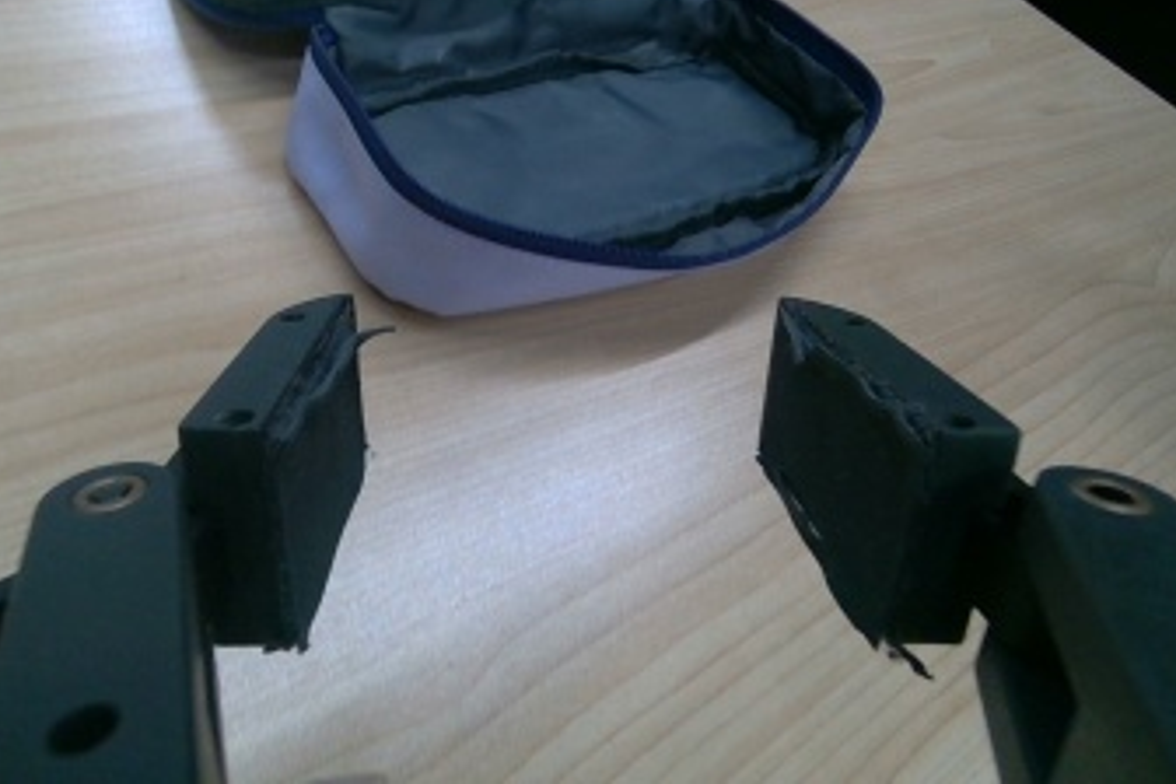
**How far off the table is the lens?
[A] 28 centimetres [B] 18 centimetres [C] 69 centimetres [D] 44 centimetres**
[B]

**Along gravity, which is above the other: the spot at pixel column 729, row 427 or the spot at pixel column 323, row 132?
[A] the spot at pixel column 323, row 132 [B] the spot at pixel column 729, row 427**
[A]

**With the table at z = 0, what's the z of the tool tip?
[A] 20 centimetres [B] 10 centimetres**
[B]

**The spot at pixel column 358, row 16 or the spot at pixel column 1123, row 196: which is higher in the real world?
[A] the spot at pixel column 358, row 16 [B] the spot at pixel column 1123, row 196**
[A]

